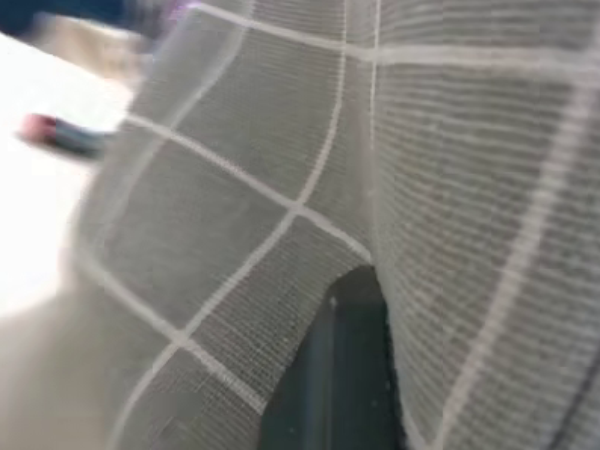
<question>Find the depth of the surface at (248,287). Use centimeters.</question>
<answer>11</answer>
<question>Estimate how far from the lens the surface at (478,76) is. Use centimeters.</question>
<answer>7</answer>
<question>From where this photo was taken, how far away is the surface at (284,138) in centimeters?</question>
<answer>12</answer>
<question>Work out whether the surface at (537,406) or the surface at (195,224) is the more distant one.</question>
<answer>surface at (195,224)</answer>
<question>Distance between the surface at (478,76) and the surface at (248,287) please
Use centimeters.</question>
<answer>6</answer>
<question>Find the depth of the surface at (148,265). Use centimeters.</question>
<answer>13</answer>
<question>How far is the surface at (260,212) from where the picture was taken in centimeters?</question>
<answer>12</answer>
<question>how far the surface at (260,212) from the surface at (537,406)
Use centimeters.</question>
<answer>7</answer>
